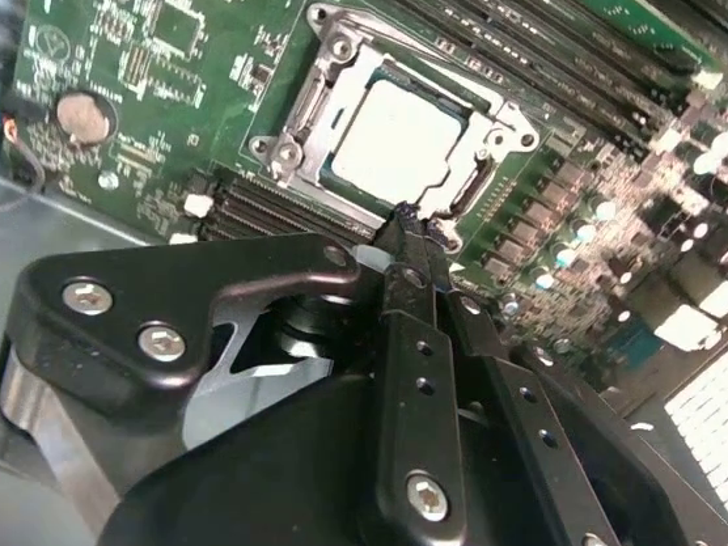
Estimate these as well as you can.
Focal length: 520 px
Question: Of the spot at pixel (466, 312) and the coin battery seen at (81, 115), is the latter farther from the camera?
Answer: yes

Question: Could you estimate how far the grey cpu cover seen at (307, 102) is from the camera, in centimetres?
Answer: approximately 19.8 cm

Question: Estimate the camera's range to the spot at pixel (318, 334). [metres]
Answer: approximately 0.111 m

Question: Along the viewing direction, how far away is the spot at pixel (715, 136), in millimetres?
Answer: approximately 199 mm

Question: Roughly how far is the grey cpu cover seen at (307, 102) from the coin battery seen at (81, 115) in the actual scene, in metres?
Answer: approximately 0.090 m

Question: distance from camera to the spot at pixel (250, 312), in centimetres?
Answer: approximately 9.4 cm

